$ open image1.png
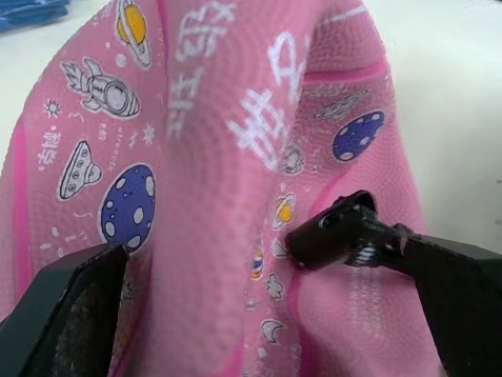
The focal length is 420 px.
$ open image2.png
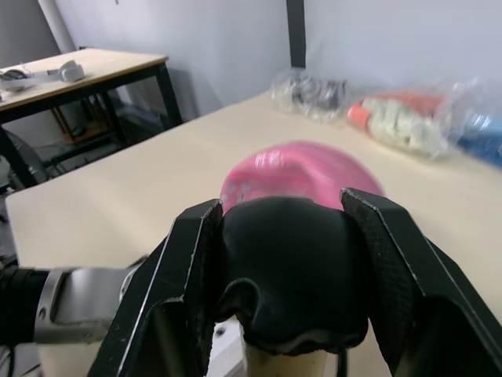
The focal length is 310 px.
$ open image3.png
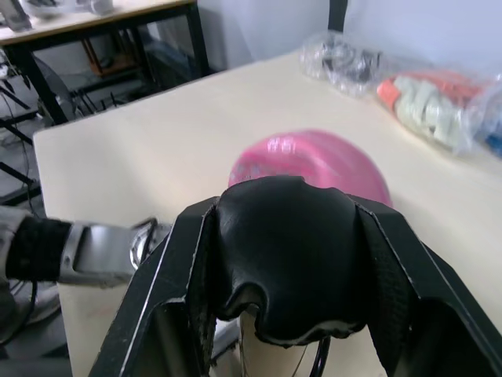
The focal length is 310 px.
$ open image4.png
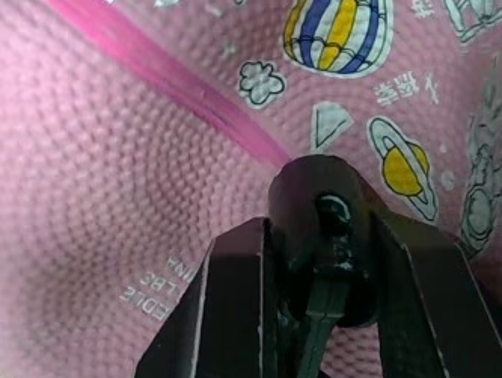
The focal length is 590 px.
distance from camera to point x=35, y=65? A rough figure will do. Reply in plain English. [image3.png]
I'd say 118 centimetres.
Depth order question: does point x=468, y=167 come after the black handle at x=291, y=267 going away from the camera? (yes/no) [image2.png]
Yes
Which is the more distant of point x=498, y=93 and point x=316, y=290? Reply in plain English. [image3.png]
I'd go with point x=498, y=93.
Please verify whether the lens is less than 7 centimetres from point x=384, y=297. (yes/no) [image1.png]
No
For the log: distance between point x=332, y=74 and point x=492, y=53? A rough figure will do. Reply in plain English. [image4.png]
Looks like 3 centimetres.
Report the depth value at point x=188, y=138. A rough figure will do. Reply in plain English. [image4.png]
That's 10 centimetres.
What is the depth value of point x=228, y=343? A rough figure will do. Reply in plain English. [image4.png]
The camera is 7 centimetres from point x=228, y=343.
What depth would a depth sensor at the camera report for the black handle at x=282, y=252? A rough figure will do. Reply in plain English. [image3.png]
About 7 centimetres.
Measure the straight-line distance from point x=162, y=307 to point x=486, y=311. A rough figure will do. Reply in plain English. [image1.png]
I get 5 centimetres.
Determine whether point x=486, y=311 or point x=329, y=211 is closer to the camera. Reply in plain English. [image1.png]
Point x=486, y=311, by the look of it.
